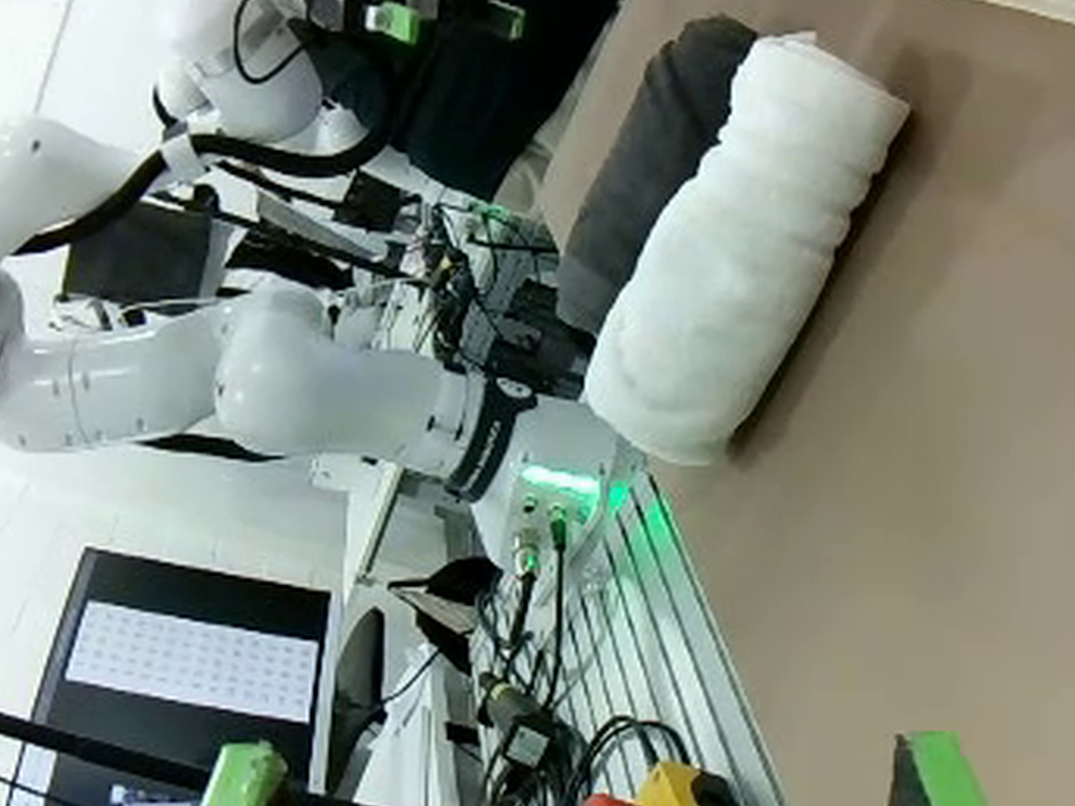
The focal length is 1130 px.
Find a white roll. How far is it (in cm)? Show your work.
Position in the image: (710, 313)
Endpoints: (636, 446), (843, 64)
Size in the image = √((843 − 636)² + (446 − 64)²) = 434 px
True size ≈ 20.8 cm
Distance = focal length × true size ÷ size in the image = 1130 × 20.8 ÷ 434 = 54.2 cm
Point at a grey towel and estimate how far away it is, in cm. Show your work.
Position in the image: (676, 120)
Endpoints: (577, 325), (723, 17)
Size in the image = √((723 − 577)² + (325 − 17)²) = 341 px
True size ≈ 21.7 cm
Distance = focal length × true size ÷ size in the image = 1130 × 21.7 ÷ 341 = 71.9 cm
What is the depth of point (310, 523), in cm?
449.4
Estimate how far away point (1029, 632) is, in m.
0.348
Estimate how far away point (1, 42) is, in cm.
391.4
